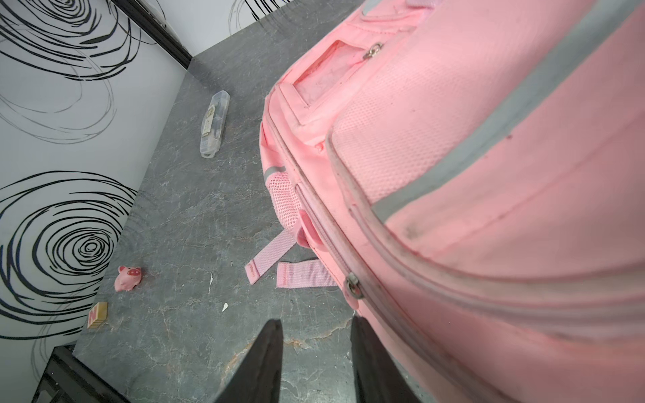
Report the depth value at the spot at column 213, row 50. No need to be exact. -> The depth is 597 mm.
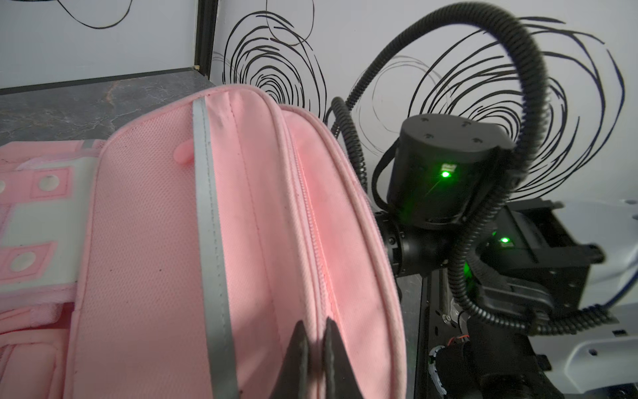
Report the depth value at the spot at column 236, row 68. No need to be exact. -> The depth is 591 mm.
